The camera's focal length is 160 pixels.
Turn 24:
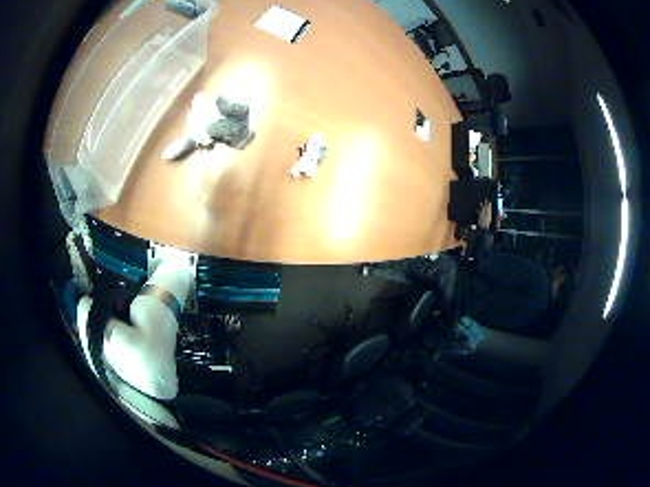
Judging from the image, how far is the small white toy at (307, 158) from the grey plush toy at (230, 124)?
0.189 metres
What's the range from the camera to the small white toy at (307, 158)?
0.356 metres
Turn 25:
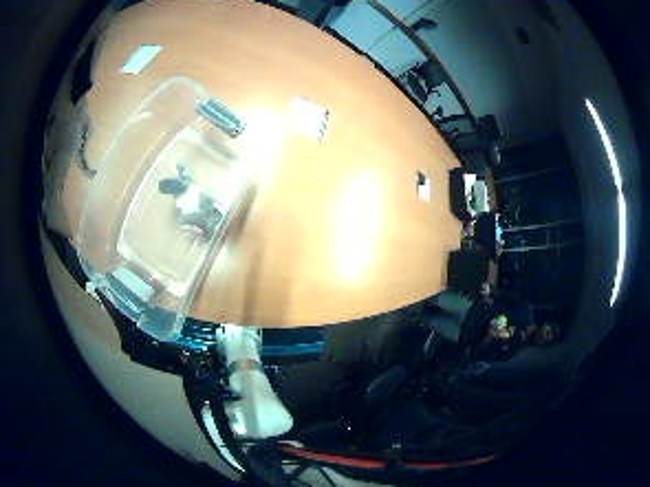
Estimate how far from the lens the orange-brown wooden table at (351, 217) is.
0.601 metres
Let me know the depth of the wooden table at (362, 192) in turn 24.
0.518 metres
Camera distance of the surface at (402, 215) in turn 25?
0.757 metres
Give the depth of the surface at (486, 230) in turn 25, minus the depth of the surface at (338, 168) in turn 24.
0.614 metres
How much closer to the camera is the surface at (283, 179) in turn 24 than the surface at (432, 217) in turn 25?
0.556 metres
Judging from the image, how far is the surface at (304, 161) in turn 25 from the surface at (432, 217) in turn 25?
0.901 metres
